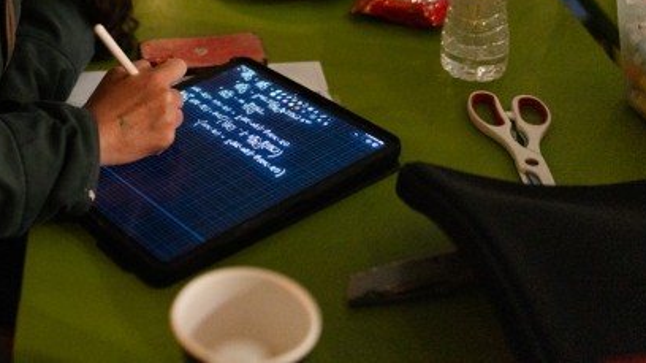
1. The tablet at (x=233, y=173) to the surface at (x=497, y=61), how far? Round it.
Approximately 0.3 metres.
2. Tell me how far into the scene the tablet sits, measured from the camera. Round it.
Approximately 1.6 metres.
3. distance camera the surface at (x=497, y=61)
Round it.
Approximately 1.7 metres.
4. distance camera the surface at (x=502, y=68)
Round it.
Approximately 1.7 metres.
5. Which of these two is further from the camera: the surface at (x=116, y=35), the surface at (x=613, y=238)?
The surface at (x=116, y=35).
